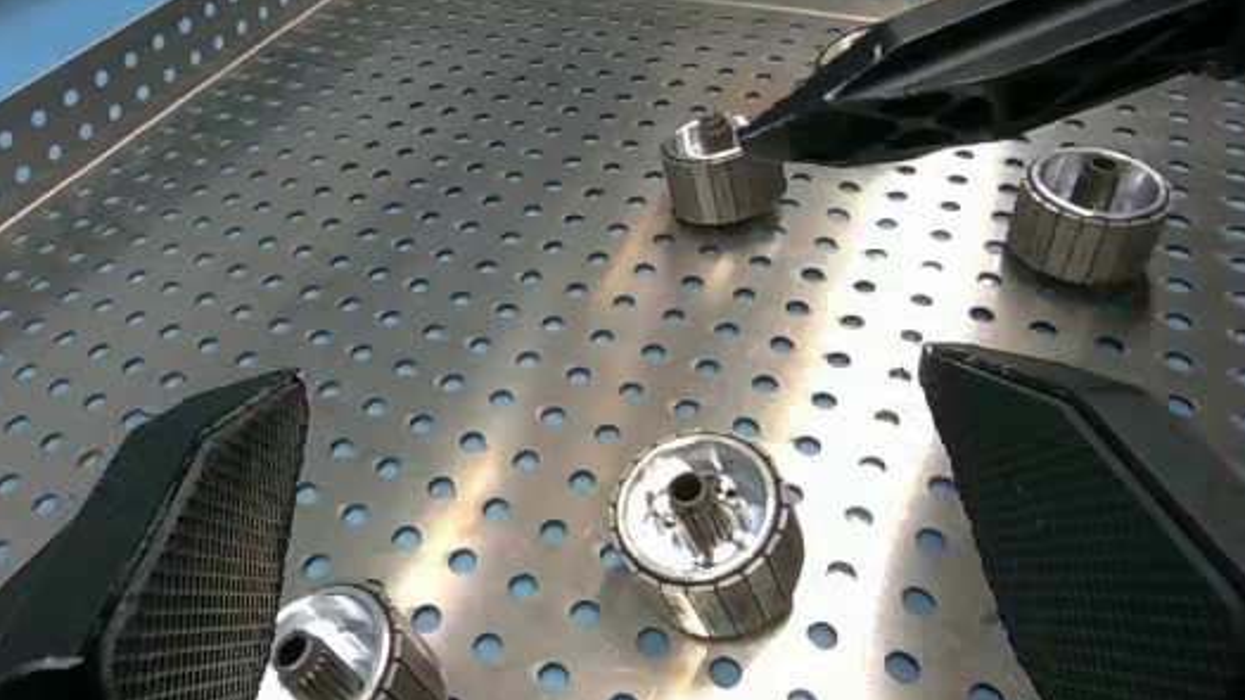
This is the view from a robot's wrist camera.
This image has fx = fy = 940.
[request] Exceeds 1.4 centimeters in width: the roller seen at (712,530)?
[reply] yes
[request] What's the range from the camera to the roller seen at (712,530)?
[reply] 17.7 centimeters, roughly.
